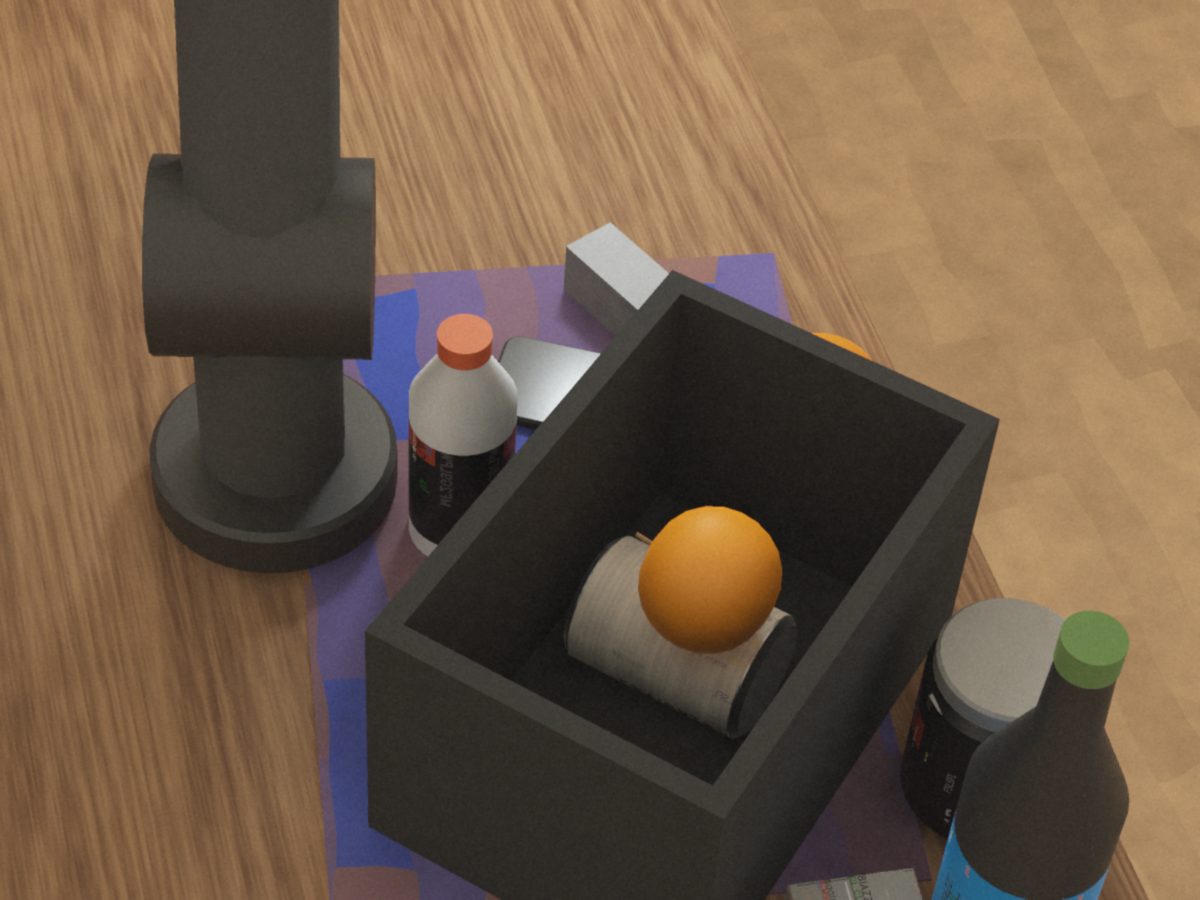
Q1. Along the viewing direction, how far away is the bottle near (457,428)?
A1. 1.5 meters

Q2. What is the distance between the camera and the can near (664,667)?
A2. 1.4 meters

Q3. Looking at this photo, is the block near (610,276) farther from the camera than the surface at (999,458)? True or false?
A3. False

